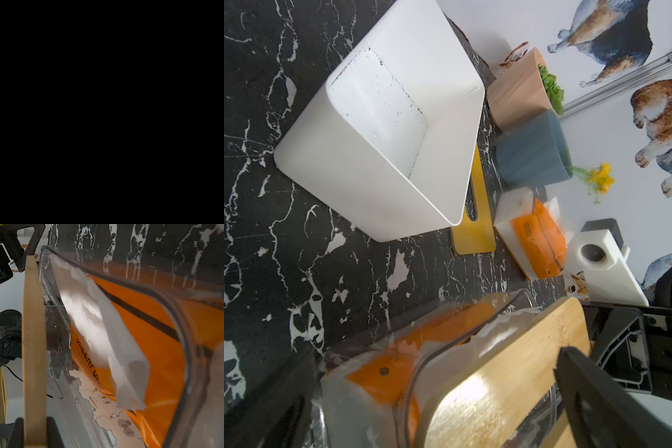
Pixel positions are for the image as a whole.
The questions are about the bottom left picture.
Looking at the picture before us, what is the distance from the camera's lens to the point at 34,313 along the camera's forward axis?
0.224 ft

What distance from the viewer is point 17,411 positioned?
2.155ft

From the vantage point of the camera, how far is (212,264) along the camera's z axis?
18.6cm

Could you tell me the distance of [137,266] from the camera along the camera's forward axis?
0.813 ft

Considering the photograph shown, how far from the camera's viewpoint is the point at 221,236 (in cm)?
17.8

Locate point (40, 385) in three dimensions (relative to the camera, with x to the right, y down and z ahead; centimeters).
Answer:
(-2.4, 1.6, 7.0)

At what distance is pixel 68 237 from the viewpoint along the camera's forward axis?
15.67 inches

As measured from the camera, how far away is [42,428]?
0.071m

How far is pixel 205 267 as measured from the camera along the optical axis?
0.623 ft

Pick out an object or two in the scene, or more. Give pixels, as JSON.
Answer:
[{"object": "clear plastic tissue box", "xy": [176, 314]}, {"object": "tissue paper", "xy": [147, 320]}]

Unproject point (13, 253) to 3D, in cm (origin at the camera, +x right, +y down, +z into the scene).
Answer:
(-13.9, -11.2, 26.7)
